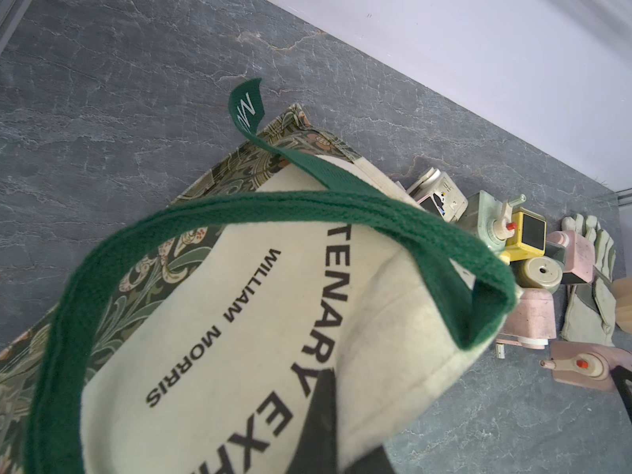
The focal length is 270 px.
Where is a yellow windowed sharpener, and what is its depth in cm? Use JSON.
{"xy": [525, 245], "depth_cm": 36.4}
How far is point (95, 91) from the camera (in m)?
0.281
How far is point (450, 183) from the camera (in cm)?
38.6
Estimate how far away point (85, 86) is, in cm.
27.8
